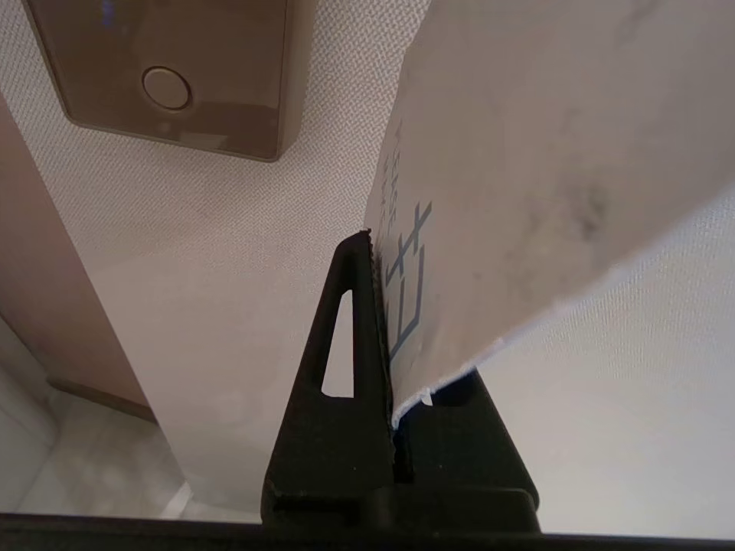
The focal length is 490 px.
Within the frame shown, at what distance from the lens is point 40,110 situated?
195 mm

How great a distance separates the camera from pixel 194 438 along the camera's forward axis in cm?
58.2

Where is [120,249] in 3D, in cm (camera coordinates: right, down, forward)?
(-14.1, -1.5, 27.0)

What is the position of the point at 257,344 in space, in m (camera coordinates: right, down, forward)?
(-0.078, 0.049, 0.344)

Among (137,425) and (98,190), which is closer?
(98,190)

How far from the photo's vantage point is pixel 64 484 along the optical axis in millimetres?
821

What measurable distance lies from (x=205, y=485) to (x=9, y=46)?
2.479 feet

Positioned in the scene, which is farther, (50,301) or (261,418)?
(50,301)

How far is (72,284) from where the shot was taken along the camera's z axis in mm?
603

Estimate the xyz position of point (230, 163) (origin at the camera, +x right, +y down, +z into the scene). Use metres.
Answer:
(-0.058, -0.047, 0.205)

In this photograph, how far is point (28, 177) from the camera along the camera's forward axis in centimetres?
44.9

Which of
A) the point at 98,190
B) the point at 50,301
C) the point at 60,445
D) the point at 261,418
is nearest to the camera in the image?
the point at 98,190

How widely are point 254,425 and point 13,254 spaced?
378mm

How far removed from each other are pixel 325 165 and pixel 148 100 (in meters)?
0.071

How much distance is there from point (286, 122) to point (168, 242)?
12.9 centimetres

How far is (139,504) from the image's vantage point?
0.830 meters

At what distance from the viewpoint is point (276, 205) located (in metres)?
0.223

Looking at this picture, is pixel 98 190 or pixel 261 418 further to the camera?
pixel 261 418

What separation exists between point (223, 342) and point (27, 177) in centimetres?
28.3

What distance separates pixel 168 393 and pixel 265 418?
9.7 cm

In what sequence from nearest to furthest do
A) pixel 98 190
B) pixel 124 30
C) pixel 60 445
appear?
pixel 124 30
pixel 98 190
pixel 60 445

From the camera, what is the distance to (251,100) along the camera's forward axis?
0.152 meters

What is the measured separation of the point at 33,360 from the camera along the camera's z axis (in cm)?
78.2
